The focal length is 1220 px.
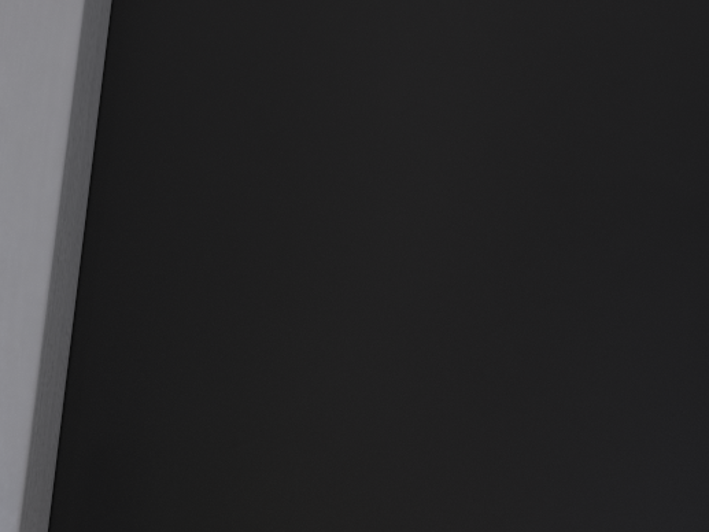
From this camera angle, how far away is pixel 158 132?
5.55 feet

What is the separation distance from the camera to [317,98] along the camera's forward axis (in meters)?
1.69

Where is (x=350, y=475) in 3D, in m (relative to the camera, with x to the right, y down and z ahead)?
(-0.01, 0.28, 1.62)

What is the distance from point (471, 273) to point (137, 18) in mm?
587

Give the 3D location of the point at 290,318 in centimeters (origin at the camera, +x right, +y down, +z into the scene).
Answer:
(-9, 7, 165)

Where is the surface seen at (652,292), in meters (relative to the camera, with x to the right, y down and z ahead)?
(0.40, 0.04, 1.64)

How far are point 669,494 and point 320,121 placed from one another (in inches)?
27.2

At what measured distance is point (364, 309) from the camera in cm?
165

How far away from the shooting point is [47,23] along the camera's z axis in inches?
61.9

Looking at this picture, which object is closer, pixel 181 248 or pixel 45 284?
pixel 45 284

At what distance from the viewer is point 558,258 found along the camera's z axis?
1.65 m

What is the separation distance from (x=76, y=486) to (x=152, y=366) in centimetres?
19

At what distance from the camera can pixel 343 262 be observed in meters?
1.66

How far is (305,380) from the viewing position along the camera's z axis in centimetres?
164

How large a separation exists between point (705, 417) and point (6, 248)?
94 centimetres

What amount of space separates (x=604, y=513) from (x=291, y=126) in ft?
2.21

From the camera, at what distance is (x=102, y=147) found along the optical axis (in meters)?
1.69

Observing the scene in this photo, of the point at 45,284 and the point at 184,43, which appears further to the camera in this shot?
the point at 184,43

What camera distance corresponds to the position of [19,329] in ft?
4.97

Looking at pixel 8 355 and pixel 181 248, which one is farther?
pixel 181 248

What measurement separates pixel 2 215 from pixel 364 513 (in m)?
0.60
